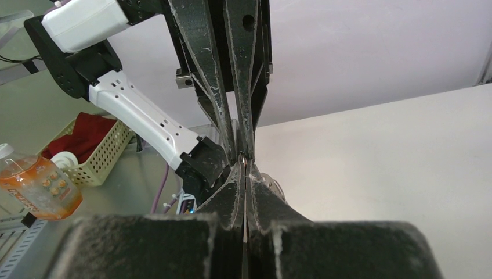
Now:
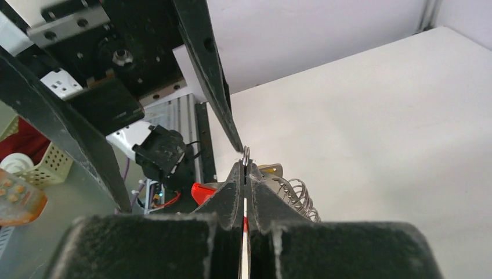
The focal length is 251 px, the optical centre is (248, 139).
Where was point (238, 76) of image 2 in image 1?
[283, 108]
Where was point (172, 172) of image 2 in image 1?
[211, 186]
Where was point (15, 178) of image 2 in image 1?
[61, 173]
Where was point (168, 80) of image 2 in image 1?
moved
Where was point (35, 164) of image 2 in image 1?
[79, 163]
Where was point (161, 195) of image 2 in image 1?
[192, 212]
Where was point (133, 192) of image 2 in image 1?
[164, 204]
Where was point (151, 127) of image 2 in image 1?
[199, 138]
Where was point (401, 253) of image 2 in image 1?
on the gripper
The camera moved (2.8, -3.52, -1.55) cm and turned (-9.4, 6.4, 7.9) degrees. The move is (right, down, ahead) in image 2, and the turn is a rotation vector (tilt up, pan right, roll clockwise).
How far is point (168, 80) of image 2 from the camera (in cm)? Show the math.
Same point in image 1: it moved, so can't triangulate
Depth by eye ≈ 21.1 cm
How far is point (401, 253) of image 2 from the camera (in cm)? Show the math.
Same point in image 1: it moves with the camera, so can't triangulate
Depth by eye ≈ 3.1 cm
